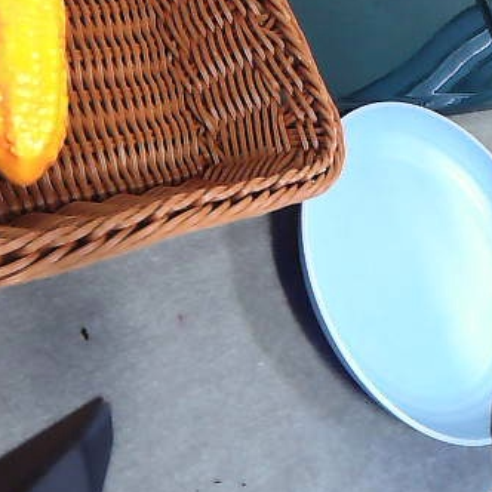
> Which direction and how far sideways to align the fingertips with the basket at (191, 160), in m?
left 0.055 m
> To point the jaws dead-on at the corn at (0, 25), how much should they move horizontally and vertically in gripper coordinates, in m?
left 0.108 m and up 0.062 m
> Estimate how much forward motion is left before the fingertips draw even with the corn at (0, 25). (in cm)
14.6 cm
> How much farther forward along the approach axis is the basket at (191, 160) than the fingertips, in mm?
211 mm
